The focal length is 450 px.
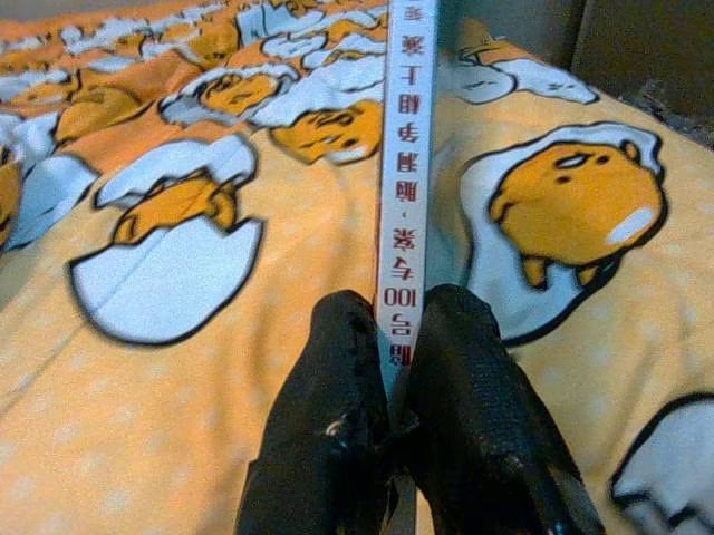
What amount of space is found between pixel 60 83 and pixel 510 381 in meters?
0.79

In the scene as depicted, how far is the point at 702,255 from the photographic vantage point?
0.916 ft

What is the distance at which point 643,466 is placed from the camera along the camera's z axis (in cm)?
22.0

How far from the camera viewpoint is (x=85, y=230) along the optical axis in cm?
35.5

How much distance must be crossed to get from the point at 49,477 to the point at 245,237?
0.18 m

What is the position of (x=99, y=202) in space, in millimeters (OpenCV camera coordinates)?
(-217, -52, 384)

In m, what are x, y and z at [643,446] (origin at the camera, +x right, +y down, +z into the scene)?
(0.141, 0.090, 0.221)

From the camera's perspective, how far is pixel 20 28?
3.289 ft

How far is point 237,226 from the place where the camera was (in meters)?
0.34

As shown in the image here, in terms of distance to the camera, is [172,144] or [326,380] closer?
[326,380]

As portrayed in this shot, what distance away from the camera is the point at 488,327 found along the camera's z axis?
77mm

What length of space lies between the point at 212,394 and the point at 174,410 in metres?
0.02

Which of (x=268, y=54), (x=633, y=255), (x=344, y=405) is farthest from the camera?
(x=268, y=54)

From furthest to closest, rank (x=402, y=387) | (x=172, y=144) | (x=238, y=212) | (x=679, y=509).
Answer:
(x=172, y=144) → (x=238, y=212) → (x=679, y=509) → (x=402, y=387)

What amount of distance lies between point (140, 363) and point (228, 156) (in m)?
0.22

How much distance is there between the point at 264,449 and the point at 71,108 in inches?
23.06

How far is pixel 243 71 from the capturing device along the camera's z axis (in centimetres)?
62.5

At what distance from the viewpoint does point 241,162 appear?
1.330 ft

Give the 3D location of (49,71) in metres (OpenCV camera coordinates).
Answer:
(-0.497, -0.311, 0.735)

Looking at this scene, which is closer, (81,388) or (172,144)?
(81,388)

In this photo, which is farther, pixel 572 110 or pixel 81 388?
pixel 572 110

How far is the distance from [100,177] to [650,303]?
0.44 meters

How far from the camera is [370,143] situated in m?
0.41
